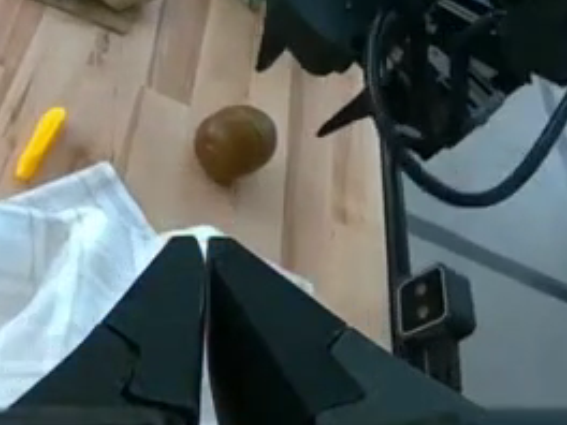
Is the point at (147, 299) in excess of 40 mm from the lens? Yes or no?
Answer:
Yes.
Is the point at (555, 327) in excess of 4900 mm from the lens? Yes or no?
Answer:
No.
Is the point at (374, 230) in excess of 1400 mm from the lens? Yes or no?
Answer:
No.
Is the point at (194, 365) in excess of 130 mm from the lens? Yes or no?
Answer:
No.
Is the point at (282, 370) in excess of 100 mm from the lens? Yes or no?
Answer:
No.
Is the point at (16, 368) in excess of 400 mm from the lens? Yes or no?
Answer:
No.
Please report the distance between the lens and the point at (52, 380). Use millimetres.
Answer:
62 mm.
how far is the point at (147, 299) from the point at (555, 327) in real life
Use millimetres.
Answer:
2223 mm.
